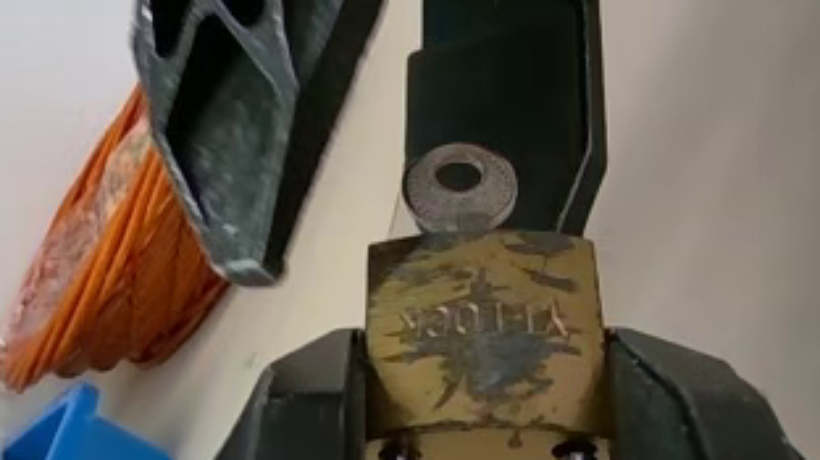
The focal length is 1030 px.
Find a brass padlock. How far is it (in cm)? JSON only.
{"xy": [484, 324], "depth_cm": 9.7}
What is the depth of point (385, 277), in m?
0.10
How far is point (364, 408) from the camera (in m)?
0.09
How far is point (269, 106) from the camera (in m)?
0.10
